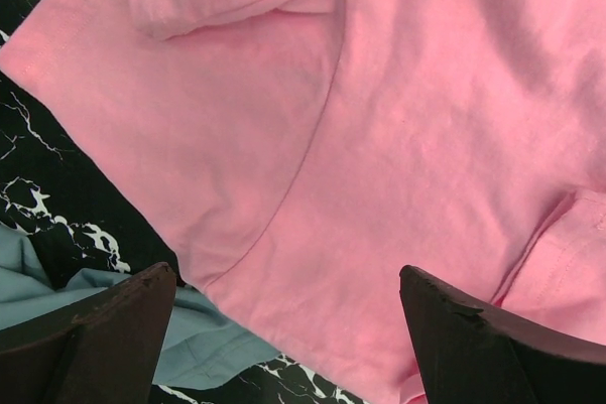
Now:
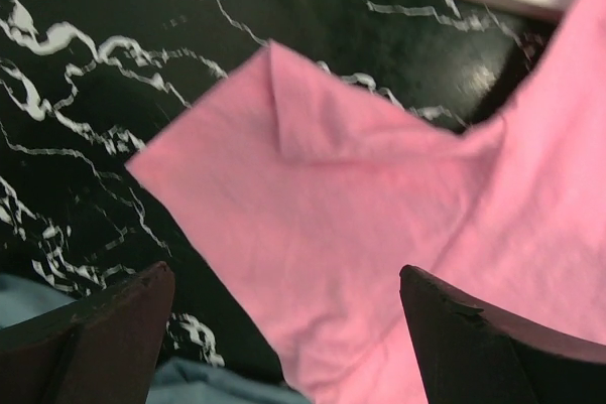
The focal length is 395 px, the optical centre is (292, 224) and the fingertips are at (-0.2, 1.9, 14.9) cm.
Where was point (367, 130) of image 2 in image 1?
out of view
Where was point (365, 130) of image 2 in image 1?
out of view
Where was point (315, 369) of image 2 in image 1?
[206, 263]
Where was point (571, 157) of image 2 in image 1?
[425, 3]
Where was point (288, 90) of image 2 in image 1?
out of view
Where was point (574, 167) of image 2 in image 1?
[429, 15]
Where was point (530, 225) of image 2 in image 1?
[395, 87]
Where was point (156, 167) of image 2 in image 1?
[27, 63]
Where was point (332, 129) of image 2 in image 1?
out of view
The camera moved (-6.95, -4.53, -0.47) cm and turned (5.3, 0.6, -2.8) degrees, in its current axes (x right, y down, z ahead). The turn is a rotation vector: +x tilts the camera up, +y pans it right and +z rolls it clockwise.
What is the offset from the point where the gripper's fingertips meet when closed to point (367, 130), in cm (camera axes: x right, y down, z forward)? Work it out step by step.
Match in image 1: out of view, so can't triangulate
Depth ≈ 18.0 cm
Right of the camera = (x − centre x) × depth ÷ focal length = (367 − 292) × 18.0 ÷ 395 = 3.4 cm
Down from the camera = (y − centre y) × depth ÷ focal length = (130 − 224) × 18.0 ÷ 395 = -4.3 cm
From the fingertips = (right, down, depth) − fingertips = (3.4, -4.3, 18.0) − (-0.2, 1.9, 14.9) = (3.6, -6.2, 3.1) cm
Between the fingers? no
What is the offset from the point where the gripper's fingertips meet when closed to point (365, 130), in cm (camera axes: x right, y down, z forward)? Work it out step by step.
Match in image 1: out of view, so can't triangulate
Depth ≈ 18.0 cm
Right of the camera = (x − centre x) × depth ÷ focal length = (365 − 292) × 18.0 ÷ 395 = 3.3 cm
Down from the camera = (y − centre y) × depth ÷ focal length = (130 − 224) × 18.0 ÷ 395 = -4.3 cm
From the fingertips = (right, down, depth) − fingertips = (3.3, -4.3, 18.0) − (-0.2, 1.9, 14.9) = (3.5, -6.2, 3.1) cm
Between the fingers? no
